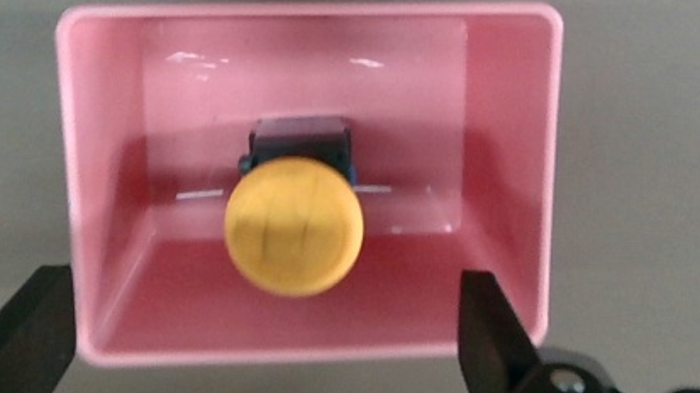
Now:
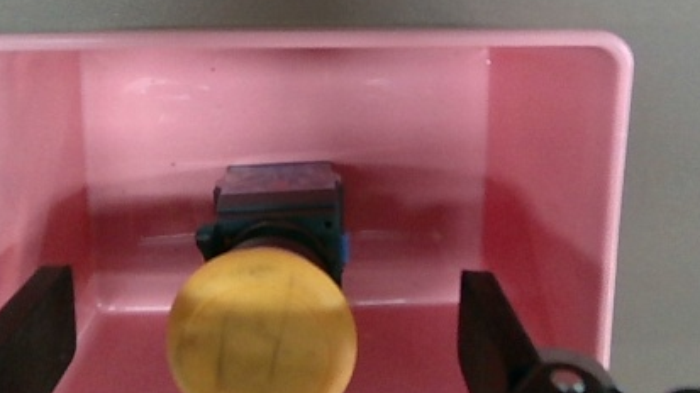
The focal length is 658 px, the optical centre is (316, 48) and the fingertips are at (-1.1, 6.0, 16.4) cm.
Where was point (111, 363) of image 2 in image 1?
[165, 271]
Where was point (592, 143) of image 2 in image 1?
[535, 95]
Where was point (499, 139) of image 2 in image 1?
[468, 96]
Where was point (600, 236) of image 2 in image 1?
[542, 165]
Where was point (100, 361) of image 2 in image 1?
[158, 270]
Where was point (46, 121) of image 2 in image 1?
[122, 77]
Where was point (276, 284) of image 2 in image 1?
[305, 181]
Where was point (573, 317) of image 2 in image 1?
[524, 236]
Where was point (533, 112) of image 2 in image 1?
[490, 71]
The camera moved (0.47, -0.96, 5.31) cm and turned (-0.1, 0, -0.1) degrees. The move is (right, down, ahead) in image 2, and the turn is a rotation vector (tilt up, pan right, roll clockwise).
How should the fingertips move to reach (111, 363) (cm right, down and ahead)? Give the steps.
In image 1: (165, 271)
Lens distortion: small
Corrected for the turn = (165, 271) rotated by (0.1, 0, 0.1) degrees = (165, 269)
Shift in y = 269 − 363 = -94 px
Pixels from centre = 269 − 48 = 221 px
Depth = (focal length × move down − pixels from centre × move ahead) ÷ shift = (658 × (-0.96) − 221 × 5.31) ÷ (-94) = (-631.68 − 1173.51) ÷ (-94) = -1805.19 ÷ (-94) = 19.2 cm
Right of the camera = (x − centre x) × depth ÷ focal length = (111 − 316) × 19.2 ÷ 658 = -6.0 cm
Down from the camera = (y − centre y) × depth ÷ focal length = (363 − 48) × 19.2 ÷ 658 = 9.2 cm
From the fingertips = (right, down, depth) − fingertips = (-6.0, 9.2, 19.2) − (-1.1, 6.0, 16.4) = (-4.9, 3.2, 2.8) cm
Would closing now pinch that exact spot? no
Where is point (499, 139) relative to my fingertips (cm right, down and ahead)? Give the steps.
In image 1: (468, 96)
Lens distortion: small
Corrected for the turn = (468, 96) rotated by (0.1, 0, 0.1) degrees = (468, 95)
Shift in y = 95 − 139 = -44 px
Pixels from centre = 95 − 48 = 47 px
Depth = (focal length × move down − pixels from centre × move ahead) ÷ shift = (658 × (-0.96) − 47 × 5.31) ÷ (-44) = (-631.68 − 249.57) ÷ (-44) = -881.25 ÷ (-44) = 20.0 cm
Right of the camera = (x − centre x) × depth ÷ focal length = (499 − 316) × 20.0 ÷ 658 = 5.6 cm
Down from the camera = (y − centre y) × depth ÷ focal length = (139 − 48) × 20.0 ÷ 658 = 2.8 cm
From the fingertips = (right, down, depth) − fingertips = (5.6, 2.8, 20.0) − (-1.1, 6.0, 16.4) = (6.7, -3.2, 3.6) cm
Would closing now pinch that exact spot? no
